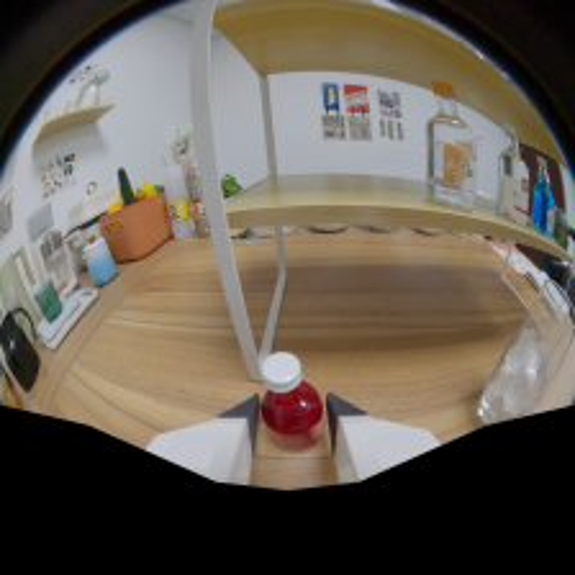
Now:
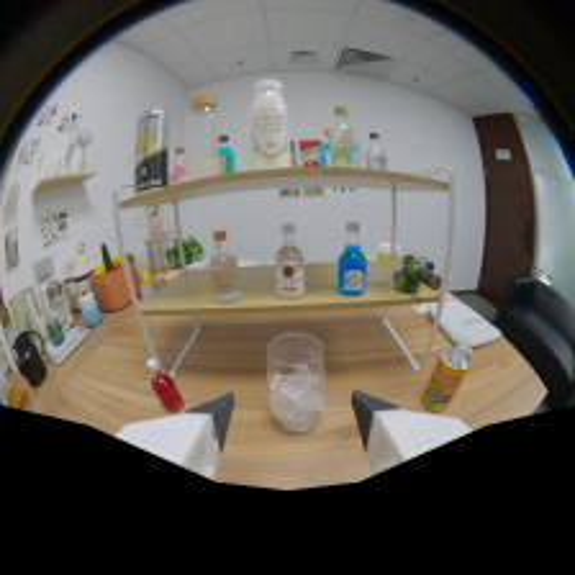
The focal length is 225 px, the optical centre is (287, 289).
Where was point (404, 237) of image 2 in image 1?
hidden
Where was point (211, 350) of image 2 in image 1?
[323, 308]
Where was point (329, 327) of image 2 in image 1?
[461, 277]
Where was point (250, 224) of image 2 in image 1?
[290, 166]
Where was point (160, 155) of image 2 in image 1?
out of view
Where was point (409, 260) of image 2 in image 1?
out of view
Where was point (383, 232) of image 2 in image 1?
hidden
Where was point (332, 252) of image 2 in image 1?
hidden
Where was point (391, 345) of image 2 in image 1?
[520, 305]
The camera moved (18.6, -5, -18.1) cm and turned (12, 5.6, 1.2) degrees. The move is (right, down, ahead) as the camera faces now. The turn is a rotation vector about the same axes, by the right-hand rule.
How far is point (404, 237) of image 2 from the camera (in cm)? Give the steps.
In image 1: hidden, so can't triangulate
Depth by eye ≈ 205.7 cm
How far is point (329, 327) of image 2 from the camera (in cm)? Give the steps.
In image 1: (461, 277)
Lens distortion: too large to triangulate
Depth by eye ≈ 52.9 cm
